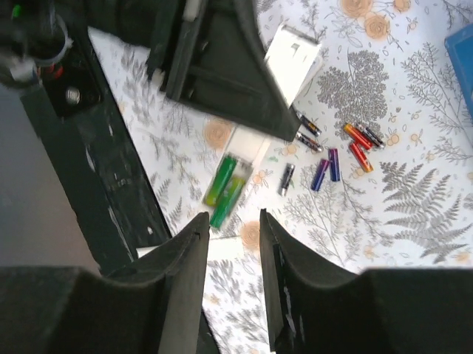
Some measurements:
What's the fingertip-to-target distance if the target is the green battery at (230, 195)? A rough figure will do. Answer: approx. 3 in
